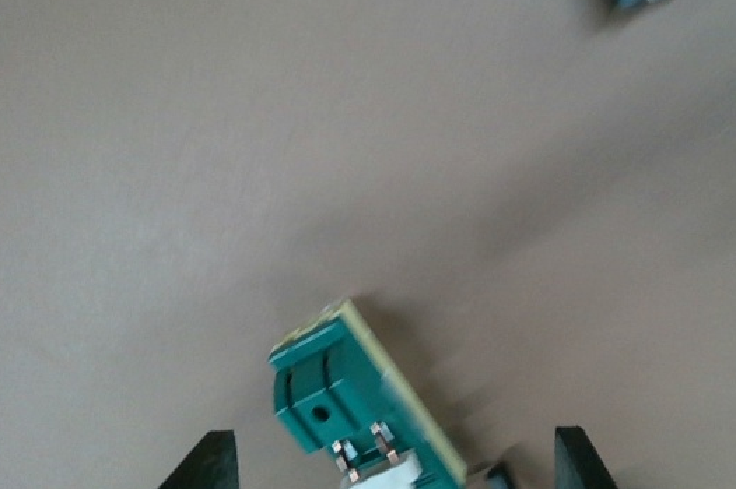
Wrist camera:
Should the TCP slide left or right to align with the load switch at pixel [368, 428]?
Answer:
Pretty sure it's left.
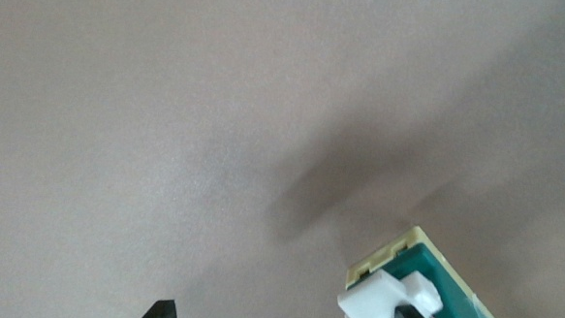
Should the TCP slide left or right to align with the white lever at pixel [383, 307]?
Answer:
Pretty sure it's right.
